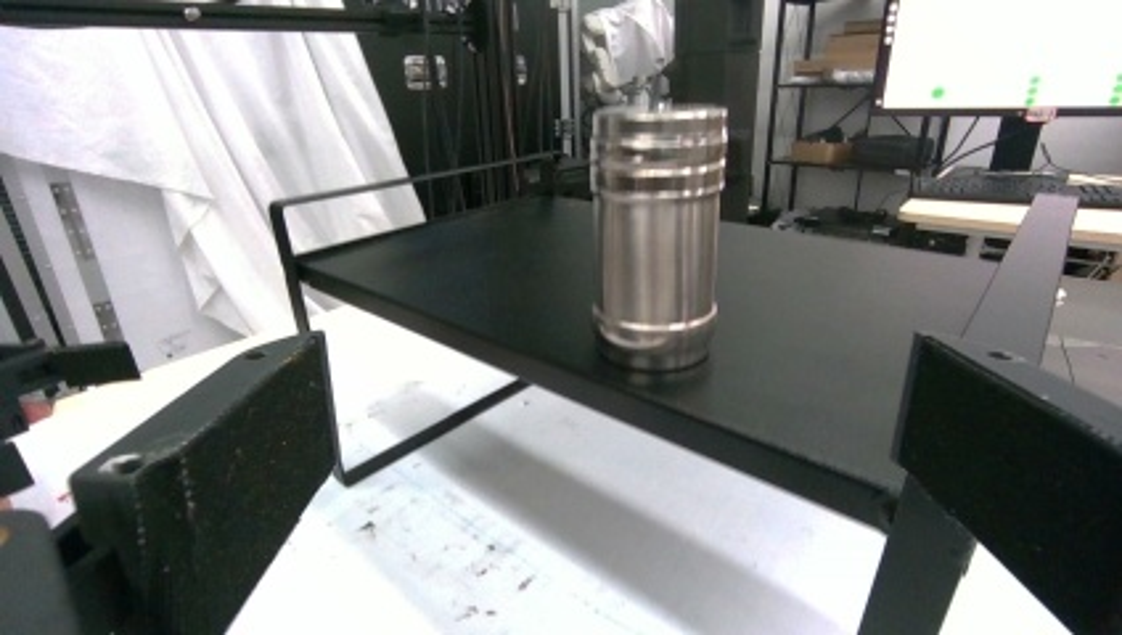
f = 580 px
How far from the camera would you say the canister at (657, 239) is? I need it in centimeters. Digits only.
16.8
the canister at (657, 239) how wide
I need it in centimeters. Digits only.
3.6
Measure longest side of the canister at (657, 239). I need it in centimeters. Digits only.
7.8
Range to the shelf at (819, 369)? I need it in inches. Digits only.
7.2
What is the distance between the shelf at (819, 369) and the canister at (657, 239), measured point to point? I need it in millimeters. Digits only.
69
